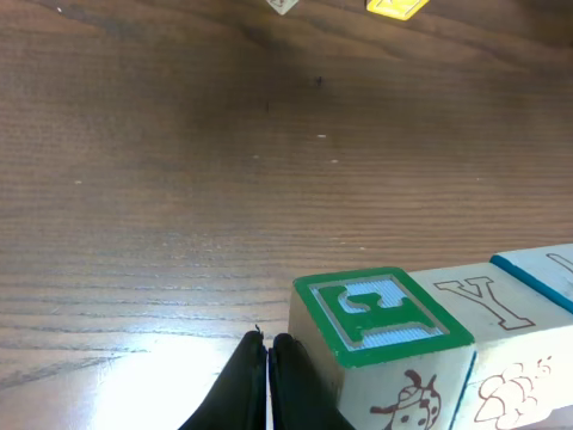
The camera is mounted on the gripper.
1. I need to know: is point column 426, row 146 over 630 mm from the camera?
No.
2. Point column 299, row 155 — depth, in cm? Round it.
24
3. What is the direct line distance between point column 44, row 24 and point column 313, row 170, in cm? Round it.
17
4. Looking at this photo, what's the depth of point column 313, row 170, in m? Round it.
0.24
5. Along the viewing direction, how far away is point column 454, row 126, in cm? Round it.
27
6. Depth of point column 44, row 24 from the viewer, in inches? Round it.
8
